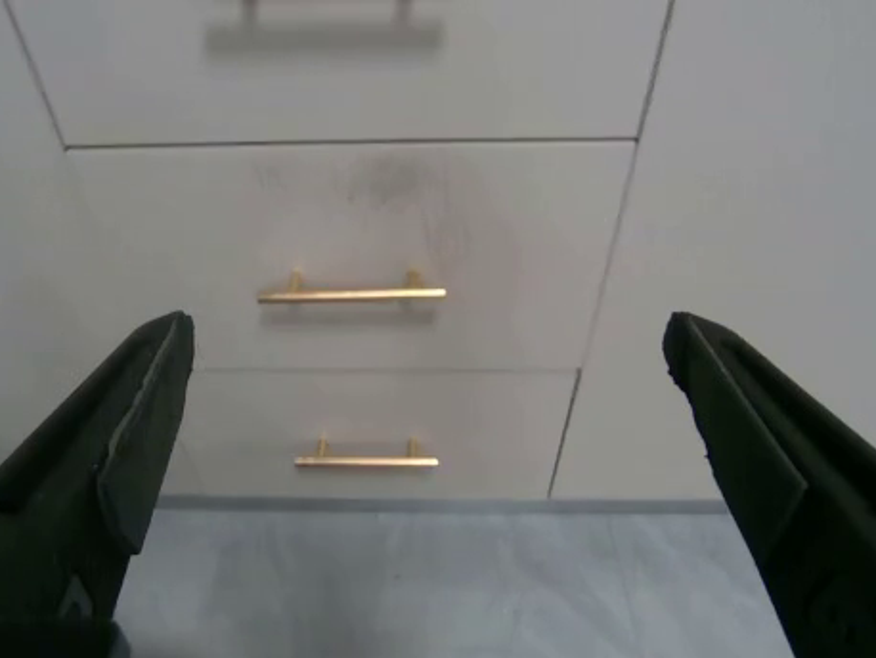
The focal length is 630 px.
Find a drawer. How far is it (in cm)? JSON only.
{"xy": [167, 73], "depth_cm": 42.4}
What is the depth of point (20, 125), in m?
0.448
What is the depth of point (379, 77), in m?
0.427
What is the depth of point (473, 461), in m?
0.739
